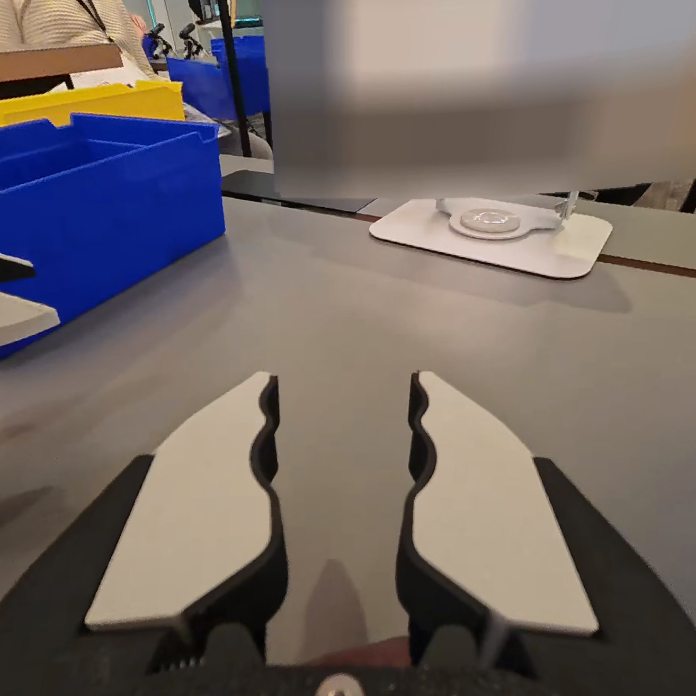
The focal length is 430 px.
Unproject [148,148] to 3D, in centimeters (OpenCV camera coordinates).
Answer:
(-16.4, -16.0, 37.7)

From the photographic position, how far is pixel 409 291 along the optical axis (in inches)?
15.10

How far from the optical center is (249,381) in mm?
117

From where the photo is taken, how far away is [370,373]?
289 millimetres

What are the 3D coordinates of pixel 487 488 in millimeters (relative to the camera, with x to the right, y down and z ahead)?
(27, 28, 81)

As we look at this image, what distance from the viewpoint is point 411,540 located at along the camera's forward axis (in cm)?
7.0

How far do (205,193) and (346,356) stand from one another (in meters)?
0.260

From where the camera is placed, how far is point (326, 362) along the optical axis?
302 mm

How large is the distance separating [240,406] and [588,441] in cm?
21.1

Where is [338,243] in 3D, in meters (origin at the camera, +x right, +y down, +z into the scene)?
(-0.010, -0.106, 0.472)

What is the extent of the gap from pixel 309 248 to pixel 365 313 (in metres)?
0.141

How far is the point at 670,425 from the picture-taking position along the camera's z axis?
24.3cm

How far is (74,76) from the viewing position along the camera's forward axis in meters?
0.812

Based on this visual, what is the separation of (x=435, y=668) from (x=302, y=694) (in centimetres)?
1.8

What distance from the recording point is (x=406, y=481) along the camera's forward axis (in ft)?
0.705

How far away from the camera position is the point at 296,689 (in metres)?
0.045

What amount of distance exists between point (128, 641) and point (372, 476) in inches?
6.76
